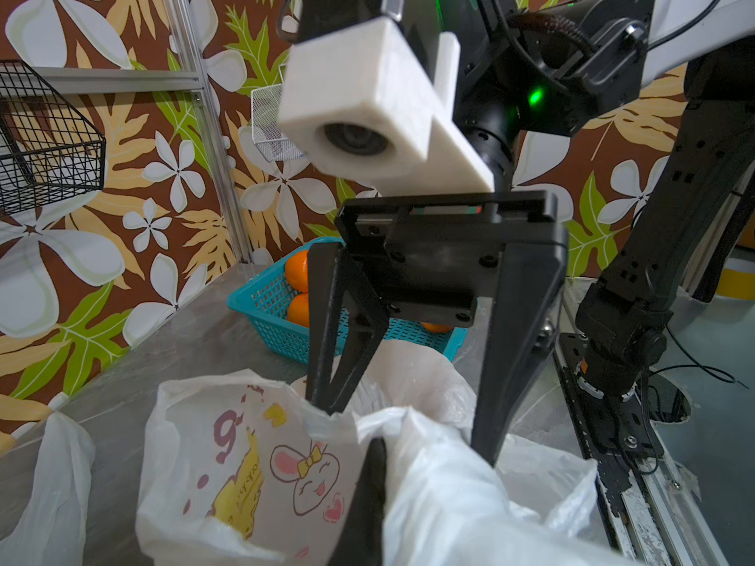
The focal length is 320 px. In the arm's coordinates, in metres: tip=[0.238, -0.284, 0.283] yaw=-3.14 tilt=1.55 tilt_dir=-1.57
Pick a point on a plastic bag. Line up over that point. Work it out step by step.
Plastic bag: pixel (45, 541)
Spot straight below the gripper: below the image
Gap right in the image ≈ -0.336 m
Gap up in the image ≈ 0.097 m
Image right, in the arm's axes = (cos(yaw), sin(yaw)) = (cos(-3.14), sin(-3.14)) = (-1.000, -0.002)
Image up, in the arm's axes = (-sin(yaw), cos(yaw)) = (0.002, -1.000)
Move = gap right · image right + gap up · image up = -0.336 · (-1.000, -0.002) + 0.097 · (0.002, -1.000) = (0.336, -0.096) m
Target = tip + move = (0.238, -0.284) + (0.336, -0.096) = (0.574, -0.380) m
Distance to move = √(0.336² + (-0.096)²) = 0.349 m
Lined up before the move (within 0.02 m)? 0.349 ≥ 0.02, so no
